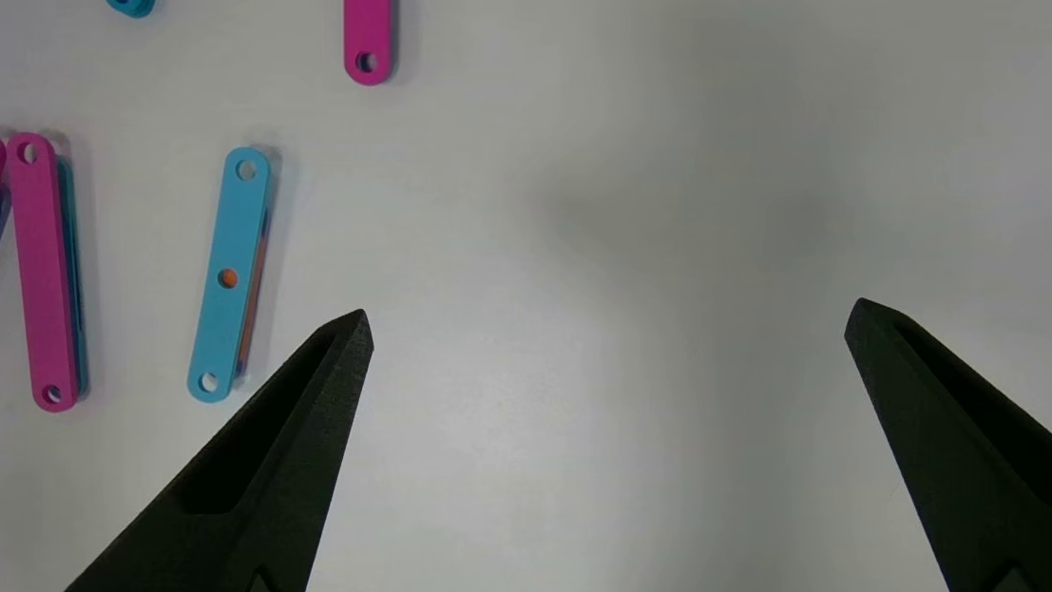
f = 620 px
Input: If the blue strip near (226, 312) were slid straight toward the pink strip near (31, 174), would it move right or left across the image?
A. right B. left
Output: B.
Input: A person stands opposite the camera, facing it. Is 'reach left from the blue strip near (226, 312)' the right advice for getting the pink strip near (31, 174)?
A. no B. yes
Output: A.
